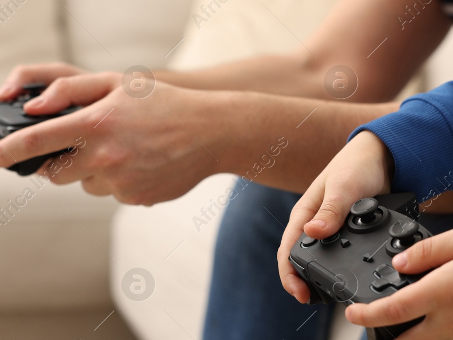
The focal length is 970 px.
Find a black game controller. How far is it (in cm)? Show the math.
Pixel: (363, 258)
Endpoints: (327, 303), (408, 193)
Size in the image = √((408 - 327)² + (303 - 193)²) = 137 px
Physical size ≈ 9.5 cm
Distance = focal length × physical size / size in the image = 970 × 9.5 / 137 = 67.3 cm
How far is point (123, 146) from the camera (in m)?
0.89
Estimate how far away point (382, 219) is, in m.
0.69
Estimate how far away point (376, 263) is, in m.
0.67
